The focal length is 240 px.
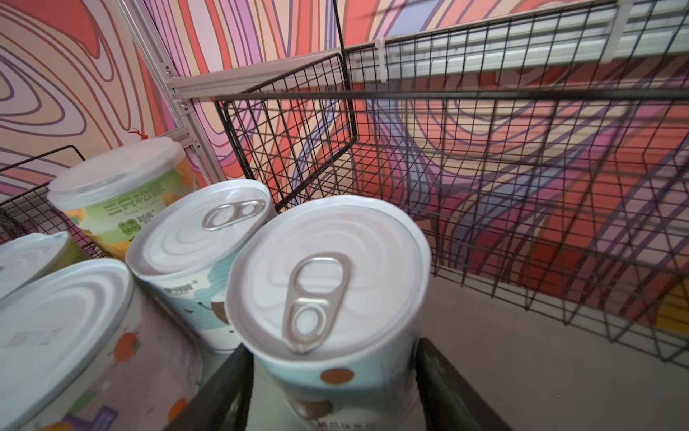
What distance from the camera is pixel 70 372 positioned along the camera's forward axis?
7.5 centimetres

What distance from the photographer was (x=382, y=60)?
219 mm

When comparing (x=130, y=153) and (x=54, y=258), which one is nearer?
(x=54, y=258)

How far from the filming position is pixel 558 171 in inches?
9.02

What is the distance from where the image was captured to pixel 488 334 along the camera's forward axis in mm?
115

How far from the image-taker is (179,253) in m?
0.11

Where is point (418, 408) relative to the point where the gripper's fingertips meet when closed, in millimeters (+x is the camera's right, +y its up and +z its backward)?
(40, -31, -13)

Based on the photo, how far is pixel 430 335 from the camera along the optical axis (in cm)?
12.0

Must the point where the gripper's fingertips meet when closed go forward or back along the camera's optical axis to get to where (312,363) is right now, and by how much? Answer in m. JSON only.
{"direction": "back", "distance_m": 0.029}

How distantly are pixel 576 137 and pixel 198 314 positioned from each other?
1.023 ft

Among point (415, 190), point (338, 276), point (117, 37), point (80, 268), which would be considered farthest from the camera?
point (117, 37)

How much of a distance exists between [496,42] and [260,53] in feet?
1.01

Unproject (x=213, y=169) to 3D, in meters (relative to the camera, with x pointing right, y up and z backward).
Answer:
(-0.287, 0.103, -0.593)

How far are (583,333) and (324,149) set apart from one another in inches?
13.36

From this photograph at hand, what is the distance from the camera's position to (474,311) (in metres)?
0.12

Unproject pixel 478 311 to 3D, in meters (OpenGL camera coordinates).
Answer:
(0.077, -0.047, -0.124)

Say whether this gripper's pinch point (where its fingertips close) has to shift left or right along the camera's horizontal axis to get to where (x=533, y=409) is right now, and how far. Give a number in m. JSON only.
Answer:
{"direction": "right", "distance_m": 0.079}

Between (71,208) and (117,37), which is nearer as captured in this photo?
(71,208)

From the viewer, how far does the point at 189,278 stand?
10.2 cm

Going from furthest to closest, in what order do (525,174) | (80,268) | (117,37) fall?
1. (117,37)
2. (525,174)
3. (80,268)

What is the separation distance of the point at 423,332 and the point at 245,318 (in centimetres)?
8.9

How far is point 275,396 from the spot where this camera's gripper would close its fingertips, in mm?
44

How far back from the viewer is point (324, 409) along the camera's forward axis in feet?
0.27

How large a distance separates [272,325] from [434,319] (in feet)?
0.29

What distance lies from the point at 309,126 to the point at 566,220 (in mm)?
333

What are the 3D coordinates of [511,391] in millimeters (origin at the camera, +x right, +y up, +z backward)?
(74, -67, -97)

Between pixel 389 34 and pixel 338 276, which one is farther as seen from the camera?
pixel 389 34
